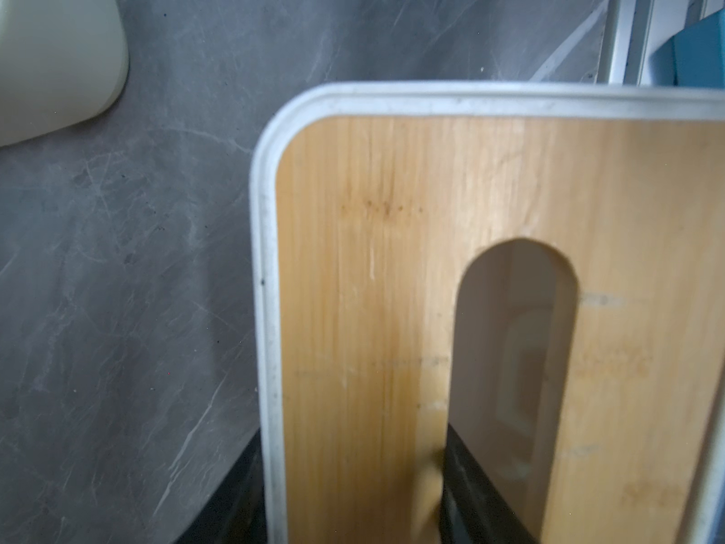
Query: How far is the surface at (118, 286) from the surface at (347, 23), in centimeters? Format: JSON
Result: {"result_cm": 20.2}
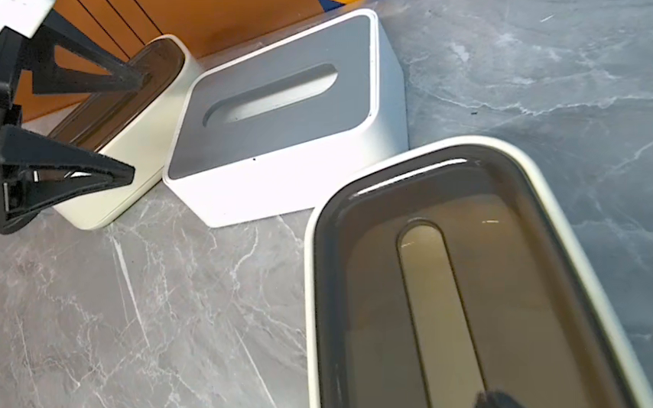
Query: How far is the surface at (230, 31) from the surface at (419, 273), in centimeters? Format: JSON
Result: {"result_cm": 43.8}
